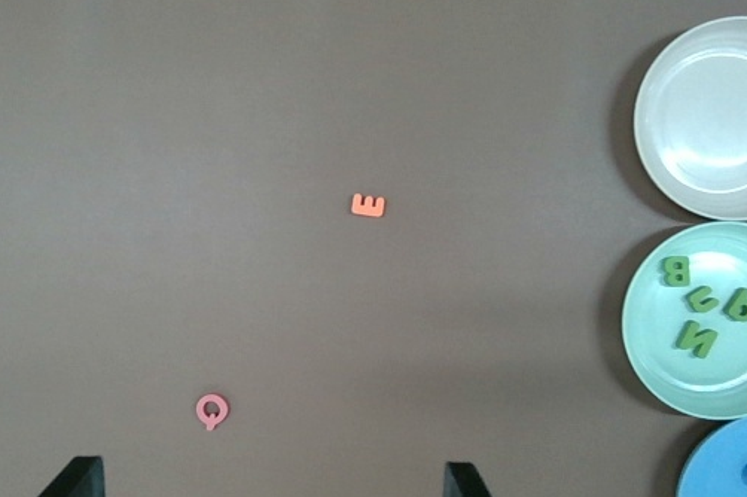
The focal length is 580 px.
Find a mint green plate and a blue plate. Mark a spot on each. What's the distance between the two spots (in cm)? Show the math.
Mint green plate: pixel (704, 347), depth ≈ 58.4 cm
Blue plate: pixel (731, 481), depth ≈ 58.6 cm
Offset across the image ≈ 14.1 cm
Depth offset = 58.6 - 58.4 = 0.2 cm
Total distance = √(offset across the image² + depth offset²) = √(14.1² + 0.2²) = 14.1 cm
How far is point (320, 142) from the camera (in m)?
0.598
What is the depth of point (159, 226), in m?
0.607
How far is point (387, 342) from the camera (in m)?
0.605
